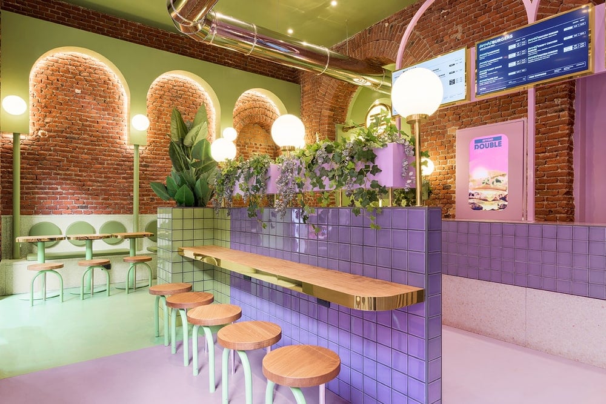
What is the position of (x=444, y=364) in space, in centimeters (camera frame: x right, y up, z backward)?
(104, -119, -272)

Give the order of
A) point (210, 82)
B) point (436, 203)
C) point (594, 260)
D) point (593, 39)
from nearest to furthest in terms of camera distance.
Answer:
1. point (594, 260)
2. point (593, 39)
3. point (436, 203)
4. point (210, 82)

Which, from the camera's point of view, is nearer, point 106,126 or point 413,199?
point 413,199

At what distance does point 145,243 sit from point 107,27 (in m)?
3.45

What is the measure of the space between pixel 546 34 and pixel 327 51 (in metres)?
2.89

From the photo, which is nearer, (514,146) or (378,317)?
(378,317)

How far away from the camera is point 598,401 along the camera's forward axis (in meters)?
2.21

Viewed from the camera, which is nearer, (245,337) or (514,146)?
(245,337)

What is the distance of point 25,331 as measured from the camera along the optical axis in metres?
3.49

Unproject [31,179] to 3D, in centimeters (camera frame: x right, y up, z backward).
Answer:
(-388, 32, -531)

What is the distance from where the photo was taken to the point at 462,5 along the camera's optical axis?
5.17 metres

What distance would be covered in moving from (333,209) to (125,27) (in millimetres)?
5526

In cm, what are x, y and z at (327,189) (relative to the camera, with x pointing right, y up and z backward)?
(15, 7, -223)

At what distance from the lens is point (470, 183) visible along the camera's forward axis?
5164mm

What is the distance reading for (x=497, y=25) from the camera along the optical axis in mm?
4840

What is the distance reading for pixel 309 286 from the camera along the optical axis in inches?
72.9

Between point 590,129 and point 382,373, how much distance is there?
14.1 ft

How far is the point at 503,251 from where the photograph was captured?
3199 millimetres

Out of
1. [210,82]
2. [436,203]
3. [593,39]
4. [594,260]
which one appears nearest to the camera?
[594,260]

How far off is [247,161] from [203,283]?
1.38m

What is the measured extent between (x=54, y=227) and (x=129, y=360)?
3573 millimetres

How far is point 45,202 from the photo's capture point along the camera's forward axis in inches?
213

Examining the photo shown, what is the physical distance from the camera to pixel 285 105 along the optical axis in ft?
25.1
